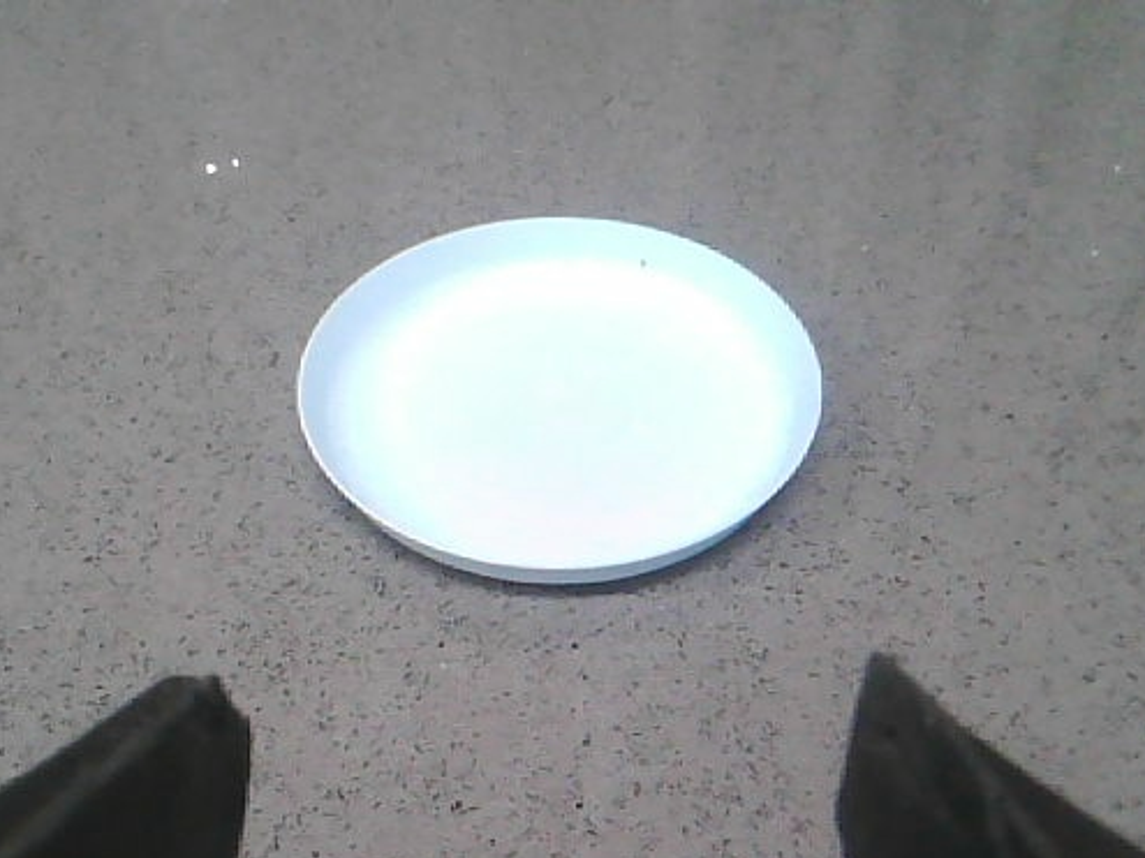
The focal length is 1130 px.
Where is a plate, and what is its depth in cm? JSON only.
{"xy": [558, 398], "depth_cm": 42.1}
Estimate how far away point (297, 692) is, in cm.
33.6
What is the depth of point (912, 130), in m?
0.546
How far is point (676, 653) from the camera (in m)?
0.344
